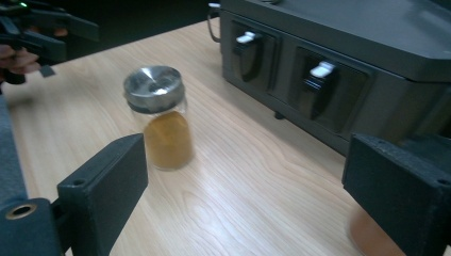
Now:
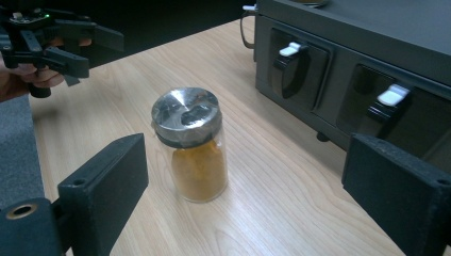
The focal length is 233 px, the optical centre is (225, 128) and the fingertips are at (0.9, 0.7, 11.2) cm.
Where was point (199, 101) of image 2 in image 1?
[164, 75]
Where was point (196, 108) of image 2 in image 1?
[162, 80]
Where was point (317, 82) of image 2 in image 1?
[269, 66]
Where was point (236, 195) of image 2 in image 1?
[202, 164]
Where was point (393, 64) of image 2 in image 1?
[323, 46]
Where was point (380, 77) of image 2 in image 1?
[313, 56]
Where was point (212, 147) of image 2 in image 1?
[177, 115]
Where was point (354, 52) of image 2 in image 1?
[294, 37]
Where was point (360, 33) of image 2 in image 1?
[297, 21]
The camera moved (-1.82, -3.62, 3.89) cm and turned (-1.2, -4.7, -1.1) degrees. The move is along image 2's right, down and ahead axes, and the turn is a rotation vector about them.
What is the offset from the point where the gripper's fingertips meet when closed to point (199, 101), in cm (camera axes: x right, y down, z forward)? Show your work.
Match in image 1: (164, 75)
Lens distortion: small
Corrected for the turn = (164, 75) rotated by (1.2, 4.7, 1.1) degrees = (185, 70)
Disparity in y = 70 - 101 = -31 px
Pixels from centre = 70 - 128 = -58 px
Depth = (focal length * move down - pixels from centre * move ahead) / disparity = (233 * (-3.62) - (-58) * 3.89) / (-31) = (-843.46 - (-225.62)) / (-31) = -617.84 / (-31) = 19.9 cm
Right of the camera = (x - centre x) * depth / focal length = (199 - 225) * 19.9 / 233 = -2.2 cm
Down from the camera = (y - centre y) * depth / focal length = (101 - 128) * 19.9 / 233 = -2.3 cm
From the fingertips = (right, down, depth) - fingertips = (-2.2, -2.3, 19.9) - (0.9, 0.7, 11.2) = (-3.1, -3.0, 8.7) cm
Would the fingertips close on that exact spot? no
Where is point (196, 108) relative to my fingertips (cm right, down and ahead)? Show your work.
Match in image 1: (162, 80)
Lens distortion: small
Corrected for the turn = (162, 80) rotated by (1.2, 4.7, 1.1) degrees = (183, 75)
Disparity in y = 75 - 108 = -33 px
Pixels from centre = 75 - 128 = -53 px
Depth = (focal length * move down - pixels from centre * move ahead) / disparity = (233 * (-3.62) - (-53) * 3.89) / (-33) = (-843.46 - (-206.17)) / (-33) = -637.29 / (-33) = 19.3 cm
Right of the camera = (x - centre x) * depth / focal length = (196 - 225) * 19.3 / 233 = -2.4 cm
Down from the camera = (y - centre y) * depth / focal length = (108 - 128) * 19.3 / 233 = -1.7 cm
From the fingertips = (right, down, depth) - fingertips = (-2.4, -1.7, 19.3) - (0.9, 0.7, 11.2) = (-3.3, -2.4, 8.1) cm
Would the fingertips close on that exact spot? no
